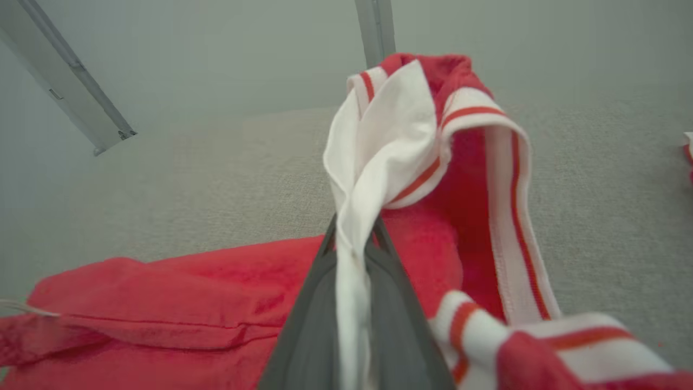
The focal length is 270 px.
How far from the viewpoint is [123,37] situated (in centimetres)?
75.4

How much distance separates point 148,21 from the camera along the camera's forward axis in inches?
27.83

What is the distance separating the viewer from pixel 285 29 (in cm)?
64.4

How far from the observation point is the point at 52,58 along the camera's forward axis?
2.598 feet

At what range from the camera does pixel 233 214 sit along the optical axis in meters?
0.248

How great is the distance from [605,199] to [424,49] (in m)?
0.547

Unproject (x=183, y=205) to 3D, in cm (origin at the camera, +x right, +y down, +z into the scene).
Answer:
(-17.2, 1.2, 27.9)

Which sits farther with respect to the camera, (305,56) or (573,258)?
(305,56)

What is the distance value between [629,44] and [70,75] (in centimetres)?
153.2

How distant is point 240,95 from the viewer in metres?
0.802

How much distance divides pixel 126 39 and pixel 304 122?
0.797 metres

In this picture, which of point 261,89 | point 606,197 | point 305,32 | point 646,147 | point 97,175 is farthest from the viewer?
point 261,89

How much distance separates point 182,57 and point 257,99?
0.240 metres

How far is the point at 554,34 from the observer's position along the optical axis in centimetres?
52.7

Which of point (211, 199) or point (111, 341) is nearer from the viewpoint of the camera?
point (111, 341)

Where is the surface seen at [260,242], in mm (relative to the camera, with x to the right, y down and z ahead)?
(-70, 38, 214)

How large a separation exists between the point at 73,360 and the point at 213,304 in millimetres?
120

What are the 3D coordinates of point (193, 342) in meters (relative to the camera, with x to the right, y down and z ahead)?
(-0.089, 0.085, 0.151)

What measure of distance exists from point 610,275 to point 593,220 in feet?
0.131

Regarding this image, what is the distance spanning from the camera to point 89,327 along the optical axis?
0.157 m

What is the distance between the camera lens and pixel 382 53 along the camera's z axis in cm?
63.4

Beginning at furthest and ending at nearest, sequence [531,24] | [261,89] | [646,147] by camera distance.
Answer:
[261,89], [531,24], [646,147]

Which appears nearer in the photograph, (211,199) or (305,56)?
(211,199)
